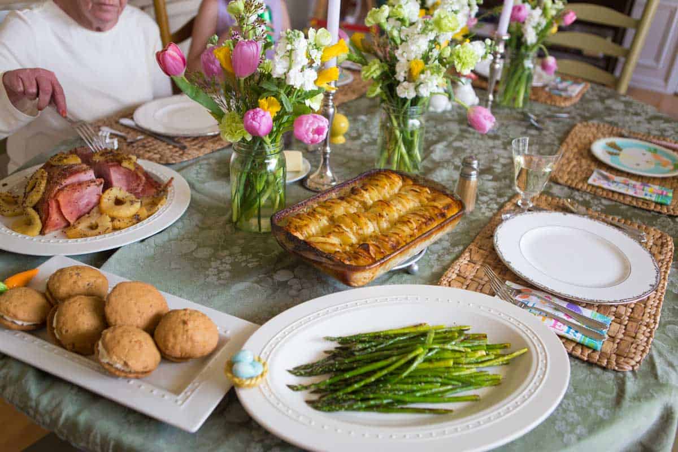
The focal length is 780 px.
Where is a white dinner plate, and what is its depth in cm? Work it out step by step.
Pixel: (577, 257)
Opposite edges: (494, 234), (658, 281)
Span in the image = √((658 − 494)² + (281 − 234)²) = 171 px
True span ≈ 27.7 cm
Depth = focal length × true span ÷ span in the image = 780 × 27.7 ÷ 171 = 126.4 cm
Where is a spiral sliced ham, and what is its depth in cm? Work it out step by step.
Pixel: (87, 187)
Opposite edges: (35, 206), (142, 168)
Span in the image = √((142 − 35)² + (206 − 168)²) = 114 px
True span ≈ 18.4 cm
Depth = focal length × true span ÷ span in the image = 780 × 18.4 ÷ 114 = 125.9 cm
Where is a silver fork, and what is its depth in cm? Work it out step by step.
Pixel: (521, 304)
Opposite edges: (482, 269), (603, 339)
Span in the image = √((603 − 482)² + (339 − 269)²) = 140 px
True span ≈ 21.1 cm
Depth = focal length × true span ÷ span in the image = 780 × 21.1 ÷ 140 = 117.6 cm
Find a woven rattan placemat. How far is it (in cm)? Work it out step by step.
Pixel: (625, 316)
Opposite edges: (464, 249), (657, 322)
Span in the image = √((657 − 464)² + (322 − 249)²) = 206 px
True span ≈ 31.3 cm
Depth = focal length × true span ÷ span in the image = 780 × 31.3 ÷ 206 = 118.5 cm
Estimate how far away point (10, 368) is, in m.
1.000
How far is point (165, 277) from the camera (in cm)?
118.2
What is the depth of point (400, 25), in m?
1.367
